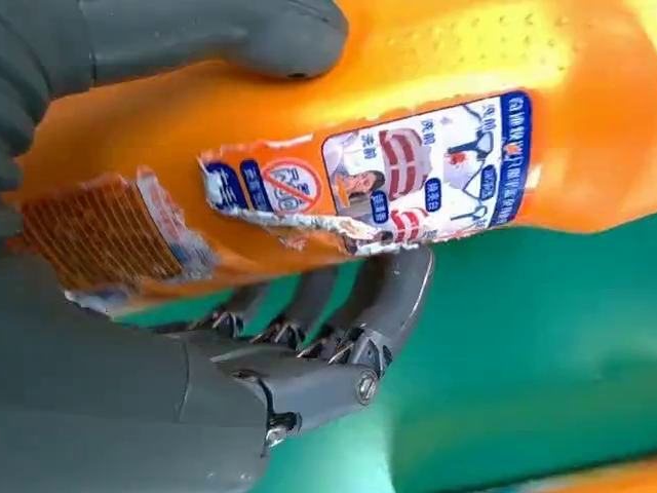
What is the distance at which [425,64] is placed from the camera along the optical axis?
9.5 centimetres

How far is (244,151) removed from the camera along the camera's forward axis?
10.3 centimetres

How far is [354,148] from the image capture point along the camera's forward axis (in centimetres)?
10.0

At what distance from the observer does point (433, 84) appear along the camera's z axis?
9.5 centimetres

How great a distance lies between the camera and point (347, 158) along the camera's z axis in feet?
0.331

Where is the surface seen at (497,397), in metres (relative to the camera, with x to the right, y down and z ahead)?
(0.078, 0.070, 0.204)

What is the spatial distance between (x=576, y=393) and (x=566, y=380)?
0.010 metres

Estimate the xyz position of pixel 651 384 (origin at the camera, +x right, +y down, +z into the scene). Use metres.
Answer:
(0.142, 0.061, 0.193)

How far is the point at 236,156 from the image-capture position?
103 millimetres

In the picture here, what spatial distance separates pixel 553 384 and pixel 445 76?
0.160m

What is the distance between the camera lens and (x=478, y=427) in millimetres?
215

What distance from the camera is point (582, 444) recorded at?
0.215 m

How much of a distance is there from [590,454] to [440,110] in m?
0.209

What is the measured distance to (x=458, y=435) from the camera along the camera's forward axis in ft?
0.719

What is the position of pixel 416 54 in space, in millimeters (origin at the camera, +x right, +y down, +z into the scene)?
(19, -41, 96)

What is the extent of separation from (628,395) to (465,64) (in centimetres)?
18.1

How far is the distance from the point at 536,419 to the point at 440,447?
49 mm

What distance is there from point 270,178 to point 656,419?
21.5 centimetres
